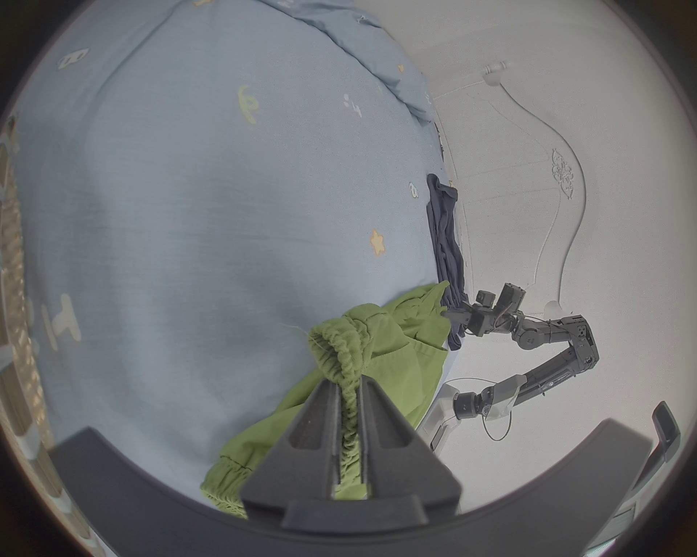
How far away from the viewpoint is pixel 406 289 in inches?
12.96

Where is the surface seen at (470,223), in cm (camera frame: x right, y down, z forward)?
(57.8, -26.5, 77.8)

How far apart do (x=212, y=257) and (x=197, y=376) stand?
8.4cm

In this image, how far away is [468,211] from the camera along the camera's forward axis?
775 mm

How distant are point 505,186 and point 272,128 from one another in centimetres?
96.1

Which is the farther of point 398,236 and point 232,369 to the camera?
point 398,236

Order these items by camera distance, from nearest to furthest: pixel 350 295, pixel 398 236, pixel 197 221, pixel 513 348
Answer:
pixel 197 221
pixel 350 295
pixel 398 236
pixel 513 348

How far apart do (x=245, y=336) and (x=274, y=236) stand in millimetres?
84

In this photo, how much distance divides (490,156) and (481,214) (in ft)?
0.96

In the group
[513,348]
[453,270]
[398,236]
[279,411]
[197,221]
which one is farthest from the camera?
[513,348]

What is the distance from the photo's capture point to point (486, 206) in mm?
714

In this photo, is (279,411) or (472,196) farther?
(472,196)

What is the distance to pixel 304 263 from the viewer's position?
17.2 cm

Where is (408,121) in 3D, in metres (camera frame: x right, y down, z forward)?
(0.186, -0.487, 0.461)

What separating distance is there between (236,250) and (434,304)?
34.4 centimetres

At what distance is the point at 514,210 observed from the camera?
0.63m

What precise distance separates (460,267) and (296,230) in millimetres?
619

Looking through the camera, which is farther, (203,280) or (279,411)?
(279,411)

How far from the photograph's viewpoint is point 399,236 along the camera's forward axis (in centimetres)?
32.4

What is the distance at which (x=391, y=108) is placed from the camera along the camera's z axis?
37.8 centimetres

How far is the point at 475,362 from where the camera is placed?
2.583 feet

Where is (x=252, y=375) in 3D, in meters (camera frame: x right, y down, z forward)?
(-0.075, 0.076, 0.127)

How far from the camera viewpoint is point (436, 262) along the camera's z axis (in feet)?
1.59
